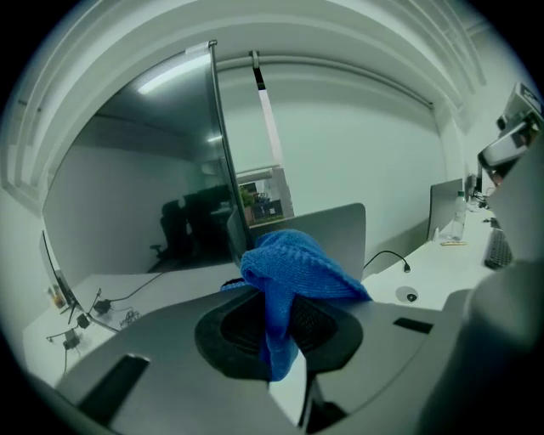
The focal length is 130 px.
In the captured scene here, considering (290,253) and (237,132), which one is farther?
(237,132)

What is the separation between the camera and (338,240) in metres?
0.266

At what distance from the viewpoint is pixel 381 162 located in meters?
0.550

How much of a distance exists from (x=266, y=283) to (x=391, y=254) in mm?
961

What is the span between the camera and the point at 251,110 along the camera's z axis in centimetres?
44.7

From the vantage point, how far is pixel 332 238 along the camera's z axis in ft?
0.861

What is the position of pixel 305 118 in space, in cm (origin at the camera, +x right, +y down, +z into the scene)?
(14.0, -44.7, 47.7)

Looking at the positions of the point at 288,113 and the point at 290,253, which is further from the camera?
the point at 288,113

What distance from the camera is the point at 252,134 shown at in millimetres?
466

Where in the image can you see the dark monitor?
(144, 195)

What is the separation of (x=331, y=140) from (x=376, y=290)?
0.606m

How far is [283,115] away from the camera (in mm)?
465

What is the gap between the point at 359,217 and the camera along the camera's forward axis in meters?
0.263

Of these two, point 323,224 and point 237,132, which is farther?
point 237,132

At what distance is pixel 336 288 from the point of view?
0.247ft

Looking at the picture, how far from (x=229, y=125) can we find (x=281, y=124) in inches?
8.53

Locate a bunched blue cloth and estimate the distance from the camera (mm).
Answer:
(293, 268), 80 mm

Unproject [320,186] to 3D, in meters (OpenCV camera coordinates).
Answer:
(0.201, -0.142, 0.535)

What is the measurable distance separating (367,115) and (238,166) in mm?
747
